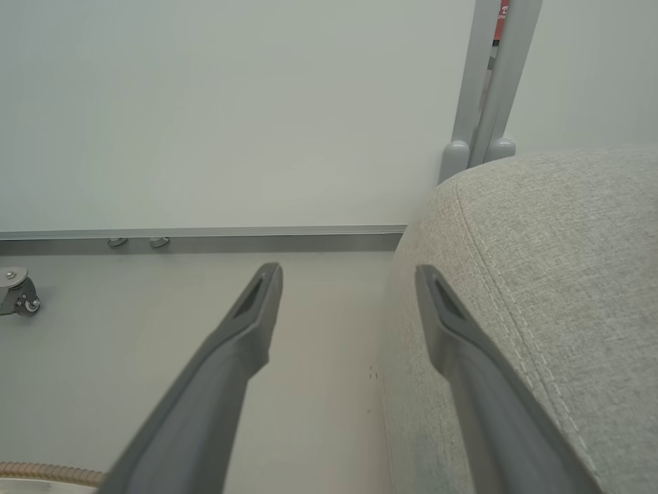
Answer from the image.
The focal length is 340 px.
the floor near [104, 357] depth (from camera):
20 in.
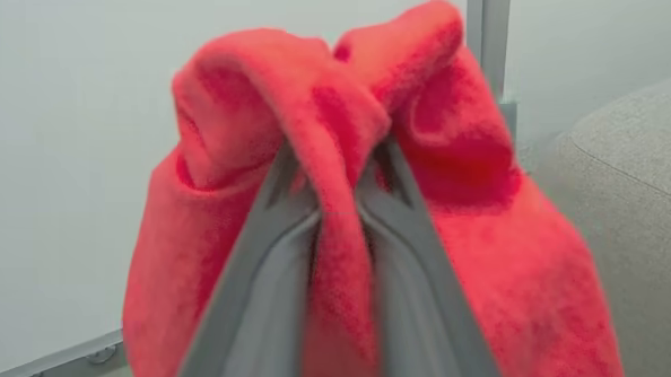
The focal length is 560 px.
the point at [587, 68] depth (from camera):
35 in.
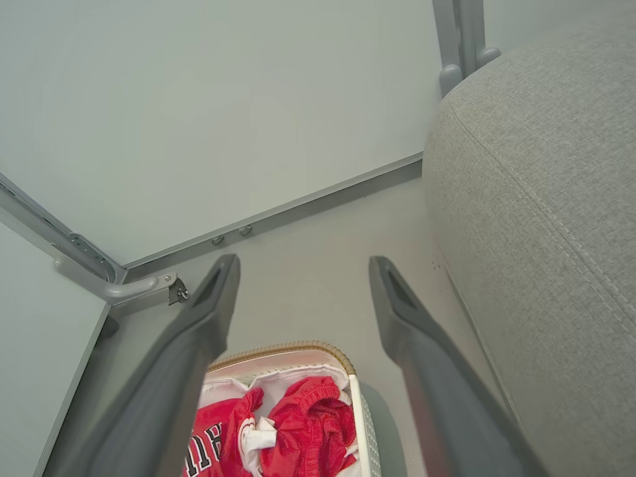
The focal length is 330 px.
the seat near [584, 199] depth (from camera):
8 in.
